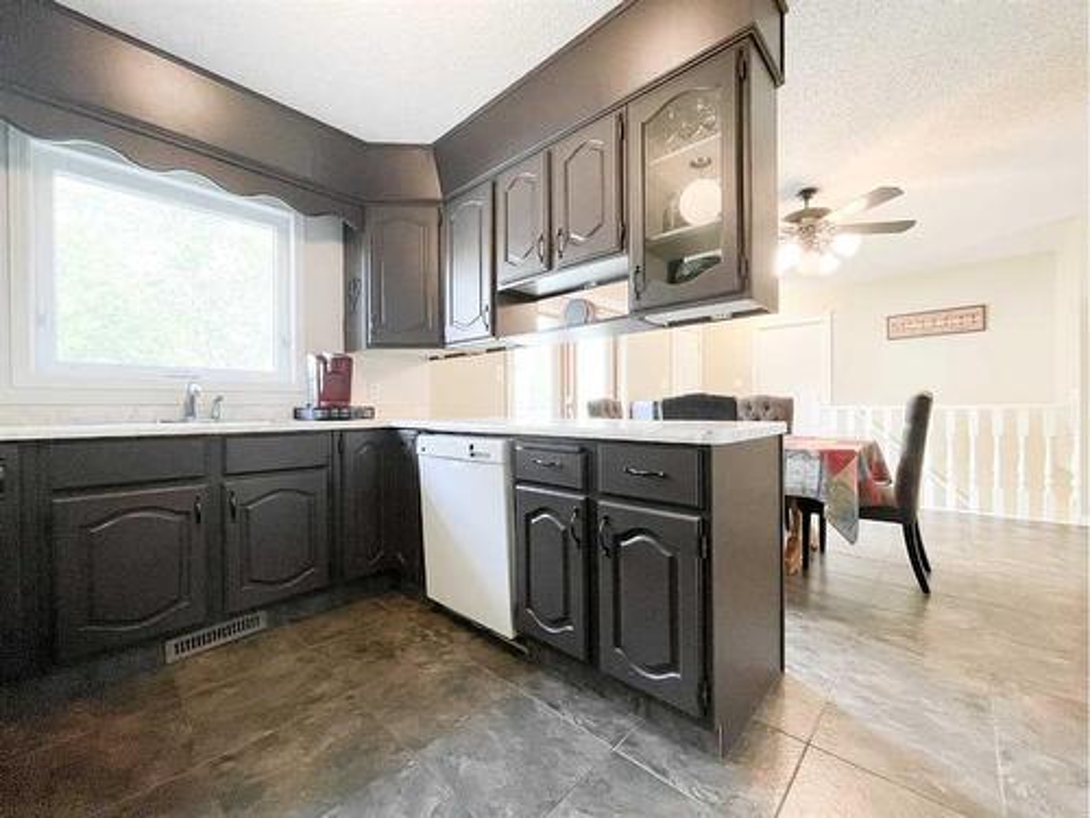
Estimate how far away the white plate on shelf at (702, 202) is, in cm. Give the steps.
Endpoints: (699, 178), (699, 226)
Physical span ≈ 17.5 cm
Span in pixels = 226 - 178 = 48 px
Focal length ≈ 460 px
Depth = focal length × physical span / span in pixels = 460 × 17.5 / 48 = 167.7 cm
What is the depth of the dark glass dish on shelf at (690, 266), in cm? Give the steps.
Endpoints: (666, 272), (721, 260)
Physical span ≈ 21.0 cm
Span in pixels = √((721 - 666)² + (272 - 260)²) = 56 px
Depth = focal length × physical span / span in pixels = 460 × 21.0 / 56 = 172.5 cm
